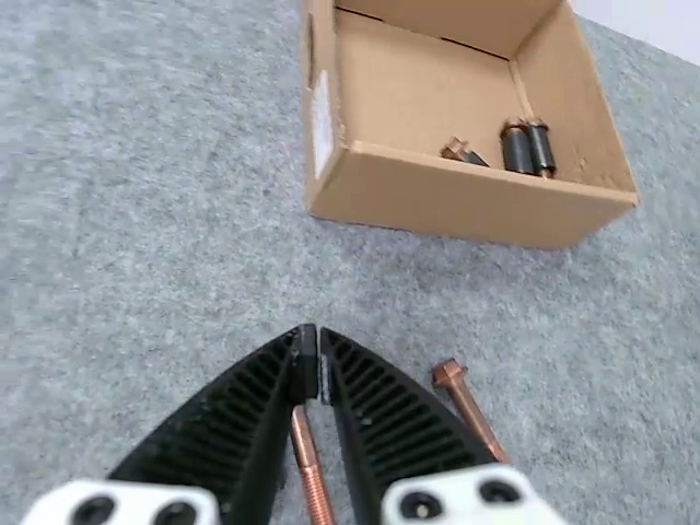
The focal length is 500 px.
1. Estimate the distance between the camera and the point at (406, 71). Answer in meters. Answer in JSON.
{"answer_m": 0.366}
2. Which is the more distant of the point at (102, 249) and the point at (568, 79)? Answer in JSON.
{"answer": "point at (568, 79)"}
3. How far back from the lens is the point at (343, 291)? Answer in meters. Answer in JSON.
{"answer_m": 0.277}
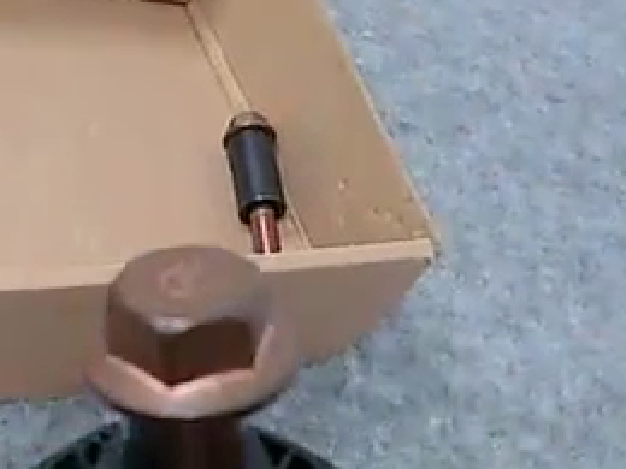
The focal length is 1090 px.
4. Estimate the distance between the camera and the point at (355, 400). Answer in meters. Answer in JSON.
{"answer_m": 0.379}
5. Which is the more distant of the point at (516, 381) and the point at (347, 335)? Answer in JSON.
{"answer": "point at (516, 381)"}
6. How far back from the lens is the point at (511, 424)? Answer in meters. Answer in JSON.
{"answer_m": 0.401}
